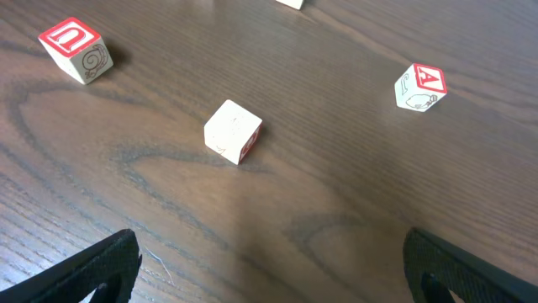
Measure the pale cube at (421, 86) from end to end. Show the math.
Physical span ≈ 4.2 cm
Opposite edges: (416, 110), (426, 65)
Span in the image = √((426 − 416)² + (110 − 65)²) = 46 px
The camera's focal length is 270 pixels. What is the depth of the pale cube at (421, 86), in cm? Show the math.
Depth = focal length × physical span / span in the image = 270 × 4.2 / 46 = 24.7 cm
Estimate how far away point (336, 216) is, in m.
0.20
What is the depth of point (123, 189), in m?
0.19
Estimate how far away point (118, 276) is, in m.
0.09
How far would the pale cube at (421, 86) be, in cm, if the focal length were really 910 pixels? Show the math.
Depth = focal length × physical span / span in the image = 910 × 4.2 / 46 = 83.1 cm
